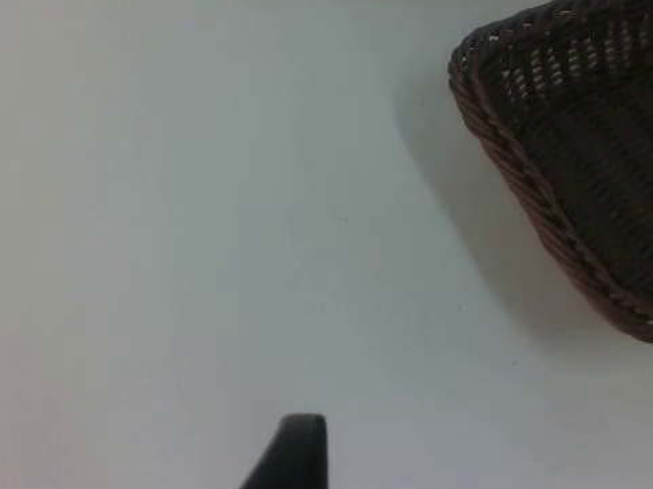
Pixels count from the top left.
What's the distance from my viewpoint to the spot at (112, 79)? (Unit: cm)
50.7
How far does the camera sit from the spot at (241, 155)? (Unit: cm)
48.1
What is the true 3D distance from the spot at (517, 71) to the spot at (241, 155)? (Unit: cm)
16.2
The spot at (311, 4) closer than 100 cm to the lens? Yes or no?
Yes.
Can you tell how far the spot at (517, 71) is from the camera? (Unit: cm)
45.9
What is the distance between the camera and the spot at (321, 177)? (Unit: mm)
474
